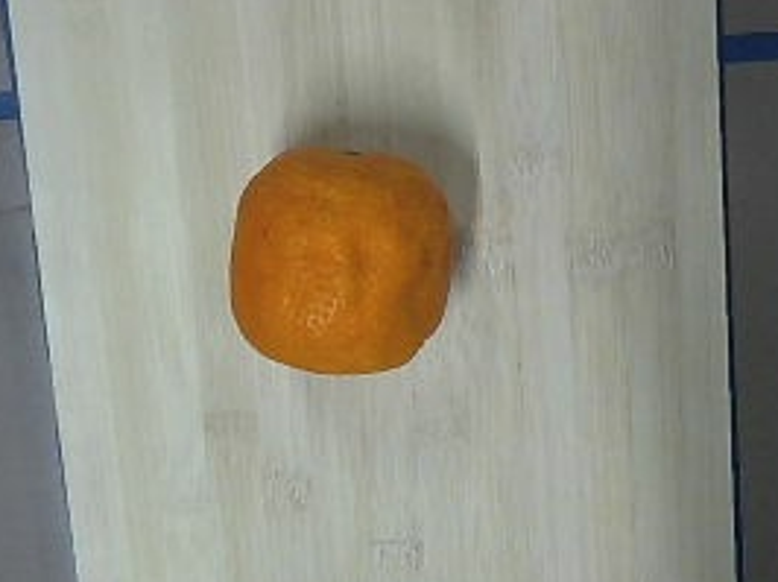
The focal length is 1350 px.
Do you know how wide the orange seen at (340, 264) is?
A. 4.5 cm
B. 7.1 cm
B

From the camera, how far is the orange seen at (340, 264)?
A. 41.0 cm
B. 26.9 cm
A

